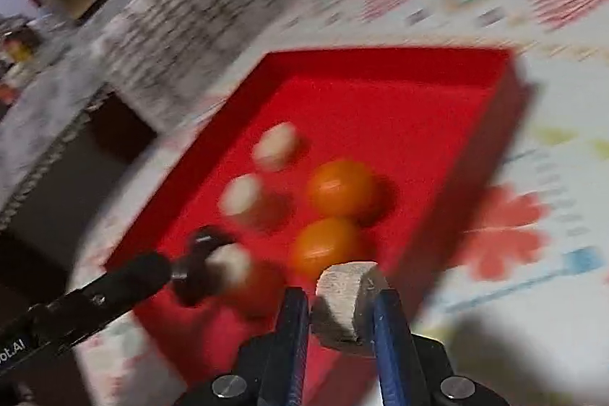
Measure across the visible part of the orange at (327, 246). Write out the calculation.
Real size ≈ 3.9 cm
Opposite edges: (290, 261), (363, 232)
Size in pixels = √((363 − 290)² + (261 − 232)²) = 79 px
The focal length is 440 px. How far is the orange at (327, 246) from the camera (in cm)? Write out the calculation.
Depth = focal length × real size ÷ size in pixels = 440 × 3.9 ÷ 79 = 21.7 cm
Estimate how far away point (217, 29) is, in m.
0.69
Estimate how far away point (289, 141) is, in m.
0.30
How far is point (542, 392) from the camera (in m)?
0.14
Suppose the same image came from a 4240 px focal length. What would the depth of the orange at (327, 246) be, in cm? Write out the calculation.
Depth = focal length × real size ÷ size in pixels = 4240 × 3.9 ÷ 79 = 209.3 cm
